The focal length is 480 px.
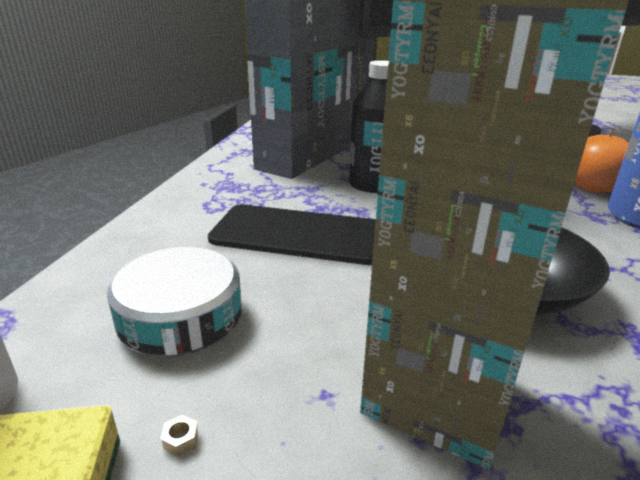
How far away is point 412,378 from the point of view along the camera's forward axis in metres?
0.233

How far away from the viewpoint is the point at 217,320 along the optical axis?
30.0 centimetres

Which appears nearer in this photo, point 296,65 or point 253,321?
point 253,321

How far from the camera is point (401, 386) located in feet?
0.783

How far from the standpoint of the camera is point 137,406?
26.5 centimetres

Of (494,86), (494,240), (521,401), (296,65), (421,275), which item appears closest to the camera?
(494,86)

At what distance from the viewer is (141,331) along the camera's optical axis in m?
0.286

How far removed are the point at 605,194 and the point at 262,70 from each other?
40.7 cm

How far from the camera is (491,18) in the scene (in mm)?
151

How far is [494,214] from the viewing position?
178mm

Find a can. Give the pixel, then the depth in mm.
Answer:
(175, 301), 292 mm

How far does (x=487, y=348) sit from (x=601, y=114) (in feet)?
2.701

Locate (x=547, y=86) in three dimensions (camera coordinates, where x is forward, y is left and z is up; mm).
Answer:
(152, -72, 49)

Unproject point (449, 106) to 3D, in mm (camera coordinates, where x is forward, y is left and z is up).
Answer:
(169, -46, 47)

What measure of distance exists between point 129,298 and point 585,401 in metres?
0.277

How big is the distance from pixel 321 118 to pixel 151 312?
36.8 centimetres

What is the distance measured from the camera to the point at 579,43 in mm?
143

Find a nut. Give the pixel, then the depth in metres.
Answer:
(183, 442), 0.236 metres

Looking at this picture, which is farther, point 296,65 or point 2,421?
point 296,65
